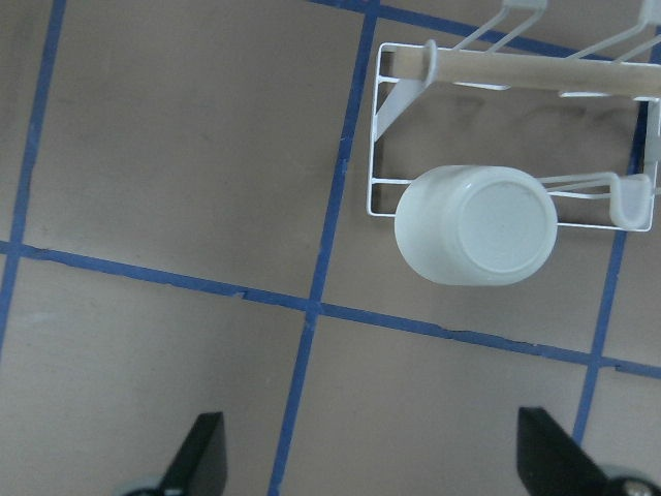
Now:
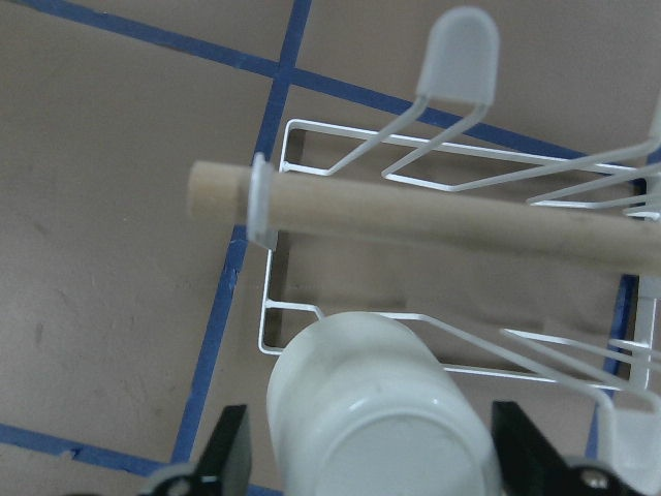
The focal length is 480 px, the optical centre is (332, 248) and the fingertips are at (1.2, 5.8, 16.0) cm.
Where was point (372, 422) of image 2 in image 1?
[487, 188]
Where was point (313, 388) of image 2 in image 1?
[445, 188]
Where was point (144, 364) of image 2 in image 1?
[286, 229]
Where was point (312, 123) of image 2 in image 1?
[399, 45]
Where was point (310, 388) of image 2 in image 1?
[443, 189]
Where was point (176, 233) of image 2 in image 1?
[301, 134]
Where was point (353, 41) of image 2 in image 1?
out of view
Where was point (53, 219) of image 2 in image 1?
[214, 131]
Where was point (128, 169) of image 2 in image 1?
[263, 89]
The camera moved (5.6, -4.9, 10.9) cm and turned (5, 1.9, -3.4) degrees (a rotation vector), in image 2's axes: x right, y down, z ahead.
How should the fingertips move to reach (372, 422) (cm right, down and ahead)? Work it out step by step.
Match in image 1: (487, 188)
Lens distortion: small
With the camera's turn undone = (487, 188) rotated by (-5, -1.9, 3.4) degrees = (471, 239)
Disparity in y = 239 - 422 = -183 px
Pixels from centre = 239 - 248 = -9 px
Depth = (focal length * move down - pixels from centre * move ahead) / disparity = (480 * (-4.9) - (-9) * 10.9) / (-183) = (-2352 - (-98.1)) / (-183) = -2253.9 / (-183) = 12.3 cm
Right of the camera = (x - centre x) * depth / focal length = (372 - 332) * 12.3 / 480 = 1.0 cm
Down from the camera = (y - centre y) * depth / focal length = (422 - 248) * 12.3 / 480 = 4.5 cm
From the fingertips = (right, down, depth) - fingertips = (1.0, 4.5, 12.3) - (1.2, 5.8, 16.0) = (-0.2, -1.3, -3.7) cm
Between the fingers? maybe
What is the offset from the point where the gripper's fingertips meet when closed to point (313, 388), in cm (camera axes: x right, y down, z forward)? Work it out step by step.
Match in image 1: (445, 188)
Lens distortion: small
With the camera's turn undone = (445, 188) rotated by (-5, -1.9, 3.4) degrees = (430, 237)
Disparity in y = 237 - 388 = -151 px
Pixels from centre = 237 - 248 = -11 px
Depth = (focal length * move down - pixels from centre * move ahead) / disparity = (480 * (-4.9) - (-11) * 10.9) / (-151) = (-2352 - (-119.9)) / (-151) = -2232.1 / (-151) = 14.8 cm
Right of the camera = (x - centre x) * depth / focal length = (313 - 332) * 14.8 / 480 = -0.6 cm
Down from the camera = (y - centre y) * depth / focal length = (388 - 248) * 14.8 / 480 = 4.3 cm
From the fingertips = (right, down, depth) - fingertips = (-0.6, 4.3, 14.8) - (1.2, 5.8, 16.0) = (-1.8, -1.5, -1.2) cm
Between the fingers? maybe
